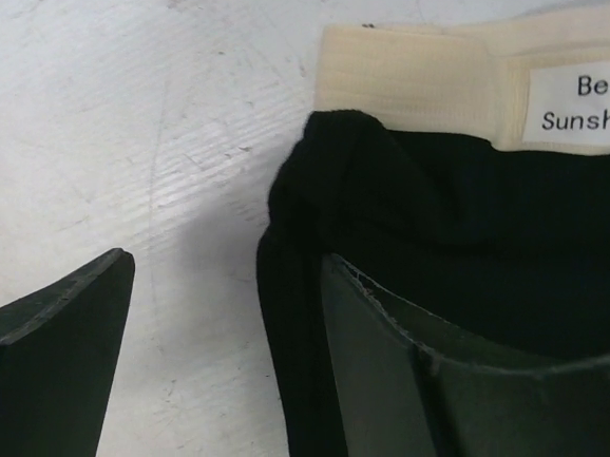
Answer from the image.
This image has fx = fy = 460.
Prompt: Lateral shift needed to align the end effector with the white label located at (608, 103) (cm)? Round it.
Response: 13cm to the right.

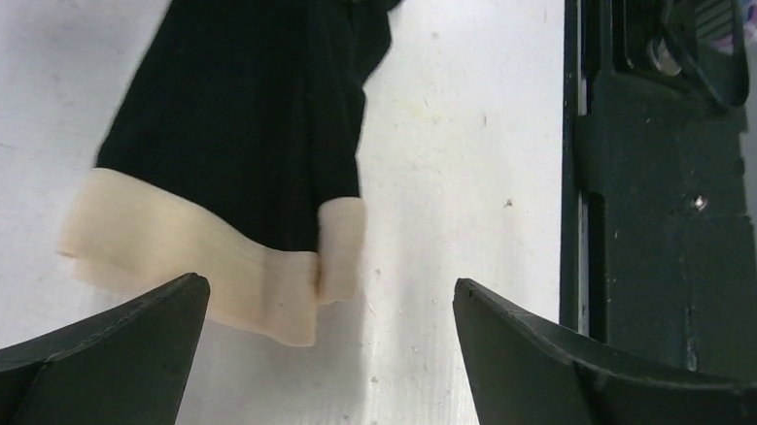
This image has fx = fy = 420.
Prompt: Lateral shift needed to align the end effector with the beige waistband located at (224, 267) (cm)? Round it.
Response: 4cm to the left.

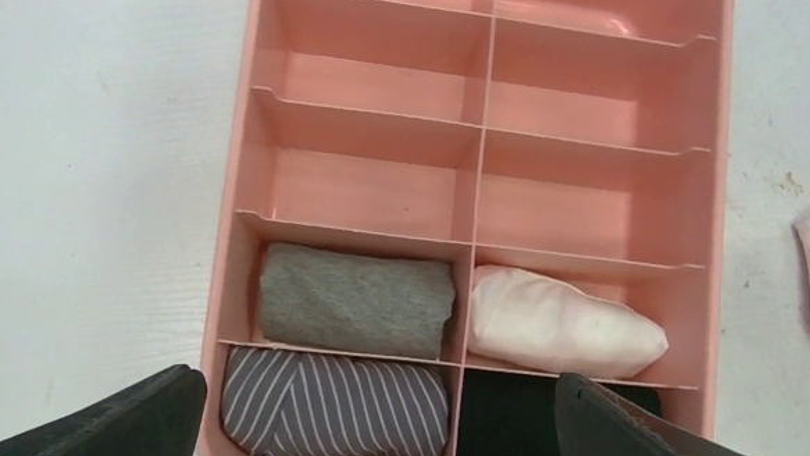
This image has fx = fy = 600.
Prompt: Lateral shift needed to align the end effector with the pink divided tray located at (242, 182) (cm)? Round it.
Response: 7cm to the left.

